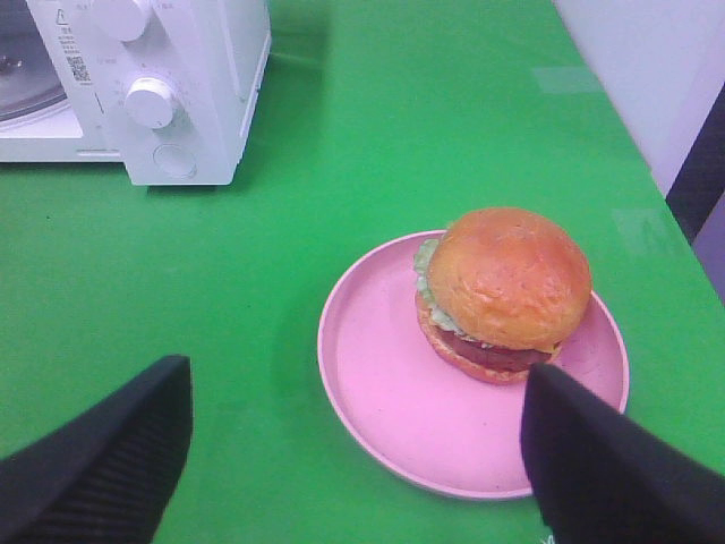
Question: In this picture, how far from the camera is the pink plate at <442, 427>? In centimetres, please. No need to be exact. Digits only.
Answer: 37

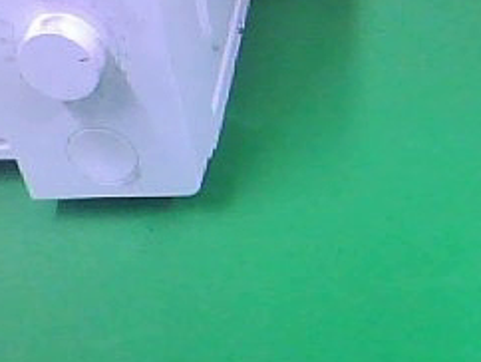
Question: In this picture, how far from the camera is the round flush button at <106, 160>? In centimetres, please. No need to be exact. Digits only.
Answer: 51

